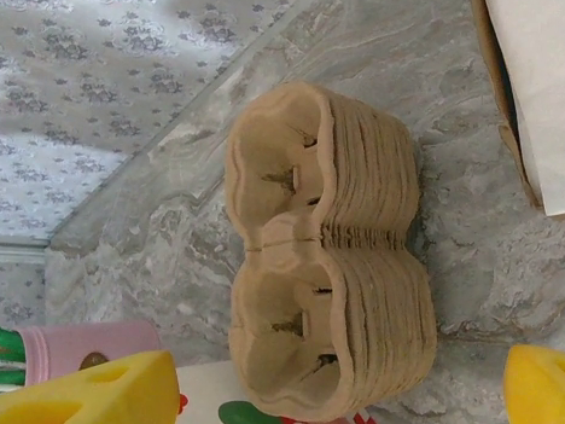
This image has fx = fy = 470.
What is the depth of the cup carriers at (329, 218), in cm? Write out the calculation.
Actual size ≈ 19.6 cm
Opposite edges: (326, 90), (334, 418)
Size in the image = √((334 - 326)² + (418 - 90)²) = 328 px
Distance from the camera = focal length × actual size / size in the image = 470 × 19.6 / 328 = 28.1 cm
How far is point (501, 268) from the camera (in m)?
0.35
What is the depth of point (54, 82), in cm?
58.7
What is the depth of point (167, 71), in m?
0.62
